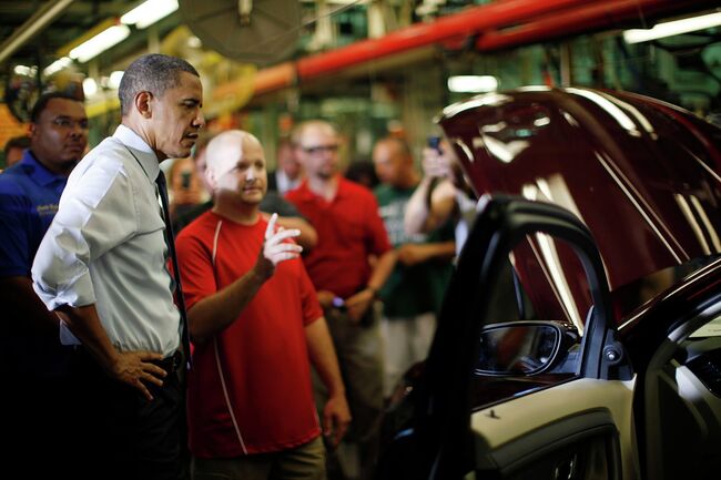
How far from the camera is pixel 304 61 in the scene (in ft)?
31.0

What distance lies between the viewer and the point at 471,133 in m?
3.20

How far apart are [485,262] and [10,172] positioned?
170 cm

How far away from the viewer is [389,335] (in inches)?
218

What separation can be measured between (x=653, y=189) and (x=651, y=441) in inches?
42.2

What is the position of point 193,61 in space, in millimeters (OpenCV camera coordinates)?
(-1078, -1154, 5258)

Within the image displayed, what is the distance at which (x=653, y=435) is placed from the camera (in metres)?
2.27

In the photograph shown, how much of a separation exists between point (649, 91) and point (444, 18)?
265cm

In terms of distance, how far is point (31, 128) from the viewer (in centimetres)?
275

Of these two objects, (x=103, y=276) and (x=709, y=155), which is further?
(x=709, y=155)

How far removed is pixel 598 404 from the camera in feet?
6.97

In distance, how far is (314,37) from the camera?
9.85 meters

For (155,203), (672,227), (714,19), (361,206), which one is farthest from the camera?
(361,206)

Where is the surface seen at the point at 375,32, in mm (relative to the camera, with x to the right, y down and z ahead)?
(167, -2315, 9086)

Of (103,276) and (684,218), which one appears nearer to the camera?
(103,276)

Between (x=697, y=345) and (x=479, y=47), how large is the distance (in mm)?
3847

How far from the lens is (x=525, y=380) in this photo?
227 cm

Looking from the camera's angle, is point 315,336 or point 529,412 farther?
point 315,336

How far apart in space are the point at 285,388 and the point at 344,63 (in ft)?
20.1

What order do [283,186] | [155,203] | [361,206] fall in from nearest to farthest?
[155,203] < [361,206] < [283,186]

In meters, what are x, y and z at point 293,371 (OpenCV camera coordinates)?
(-0.24, 0.48, 2.97)

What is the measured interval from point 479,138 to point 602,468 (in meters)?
1.46

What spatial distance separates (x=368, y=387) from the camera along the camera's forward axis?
15.9 ft
